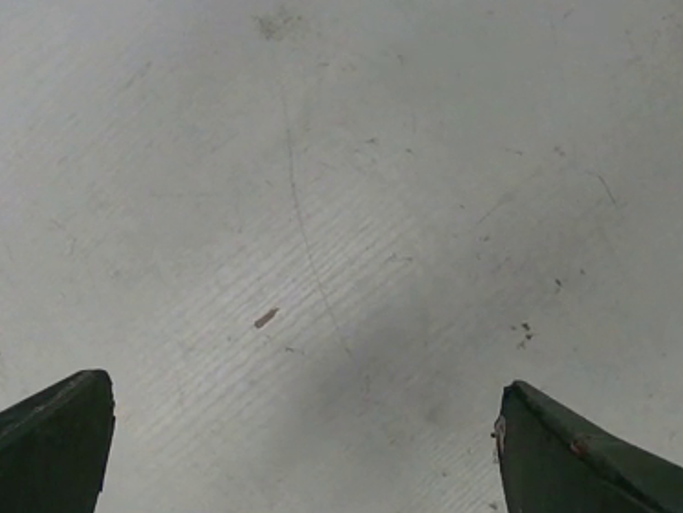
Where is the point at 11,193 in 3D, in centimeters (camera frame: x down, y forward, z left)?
(-2.8, 32.4, 14.9)

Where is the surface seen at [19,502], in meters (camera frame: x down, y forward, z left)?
(0.036, 0.103, 0.048)

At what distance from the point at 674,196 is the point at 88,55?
265 millimetres

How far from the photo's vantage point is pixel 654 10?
320 mm

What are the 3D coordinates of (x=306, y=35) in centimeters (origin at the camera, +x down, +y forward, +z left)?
(-9.7, 32.4, 1.5)

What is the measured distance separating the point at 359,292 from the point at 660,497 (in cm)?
23.2

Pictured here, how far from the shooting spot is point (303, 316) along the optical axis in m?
0.315

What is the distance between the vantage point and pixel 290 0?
1.069 ft

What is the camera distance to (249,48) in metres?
0.325

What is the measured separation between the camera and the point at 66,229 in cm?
32.2

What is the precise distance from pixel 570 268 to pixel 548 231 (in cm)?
1.8

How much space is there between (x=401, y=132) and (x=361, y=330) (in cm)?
8.8

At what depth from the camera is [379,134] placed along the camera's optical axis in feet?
1.050

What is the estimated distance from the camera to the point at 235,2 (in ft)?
1.072

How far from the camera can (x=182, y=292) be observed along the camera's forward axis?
0.318 meters

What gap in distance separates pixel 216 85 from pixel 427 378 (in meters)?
0.159

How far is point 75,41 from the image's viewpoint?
0.328m

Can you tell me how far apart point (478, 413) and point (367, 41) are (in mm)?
169
